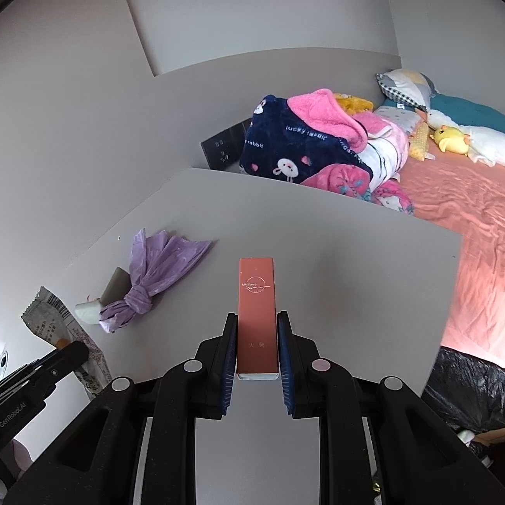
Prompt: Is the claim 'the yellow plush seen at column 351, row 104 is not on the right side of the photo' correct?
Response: No.

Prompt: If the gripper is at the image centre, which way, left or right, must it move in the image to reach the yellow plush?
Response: Right.

